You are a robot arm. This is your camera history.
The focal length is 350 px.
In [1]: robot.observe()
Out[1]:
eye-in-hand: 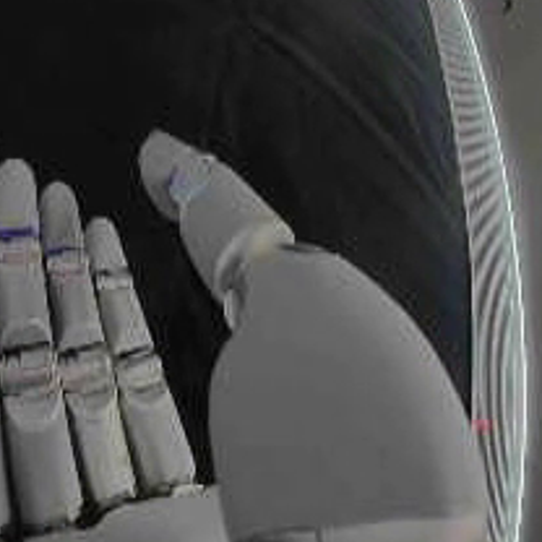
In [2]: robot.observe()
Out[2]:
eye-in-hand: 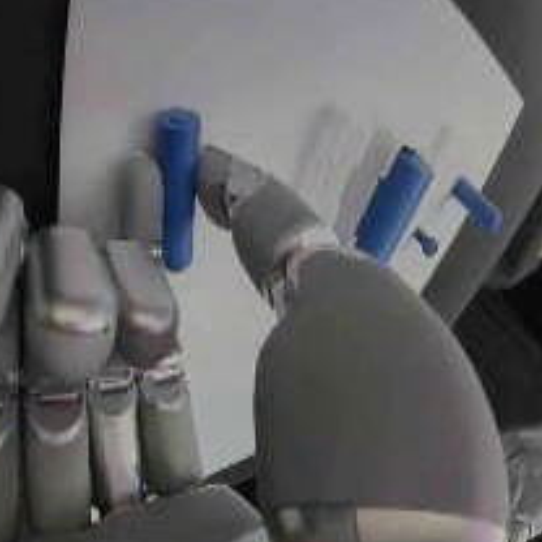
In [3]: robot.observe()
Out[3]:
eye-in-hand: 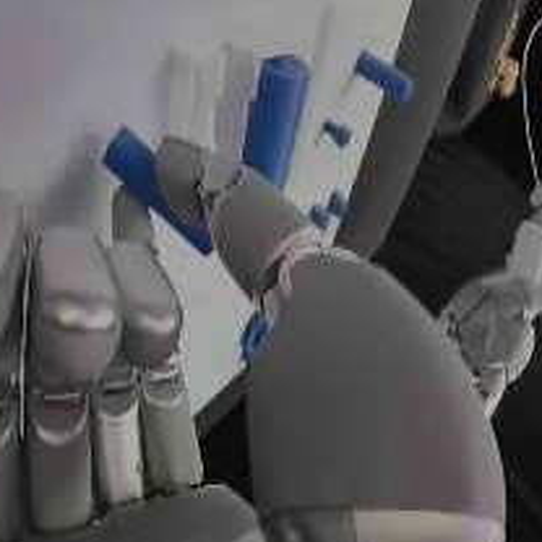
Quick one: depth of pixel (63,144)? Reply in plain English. It's roughly 0.4 feet from the lens.
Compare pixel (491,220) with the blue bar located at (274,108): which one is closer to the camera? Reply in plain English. The blue bar located at (274,108) is nearer the lens.
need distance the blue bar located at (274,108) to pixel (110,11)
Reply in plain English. They're about 0.3 feet apart.
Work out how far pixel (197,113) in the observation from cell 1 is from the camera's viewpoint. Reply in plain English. Depth: 2.5 feet.
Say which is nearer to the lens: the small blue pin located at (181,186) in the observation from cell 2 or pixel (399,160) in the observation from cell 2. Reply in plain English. The small blue pin located at (181,186) in the observation from cell 2 is closest.
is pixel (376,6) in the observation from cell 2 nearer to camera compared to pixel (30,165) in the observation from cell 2 no
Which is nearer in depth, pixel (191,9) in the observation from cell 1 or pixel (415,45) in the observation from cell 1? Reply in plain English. Pixel (191,9) in the observation from cell 1, by the look of it.
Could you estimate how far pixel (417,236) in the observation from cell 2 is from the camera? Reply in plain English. Depth: 0.9 feet.
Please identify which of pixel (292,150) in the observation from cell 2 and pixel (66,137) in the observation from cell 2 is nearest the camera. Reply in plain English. Pretty sure it's pixel (66,137) in the observation from cell 2.
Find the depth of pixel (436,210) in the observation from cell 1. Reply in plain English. Pixel (436,210) in the observation from cell 1 sits about 5.0 feet away.
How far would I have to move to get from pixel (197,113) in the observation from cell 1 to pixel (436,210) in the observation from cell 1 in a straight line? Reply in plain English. It comes to 3.9 feet.
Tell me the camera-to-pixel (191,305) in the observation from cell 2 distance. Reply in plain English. Around 0.6 feet.
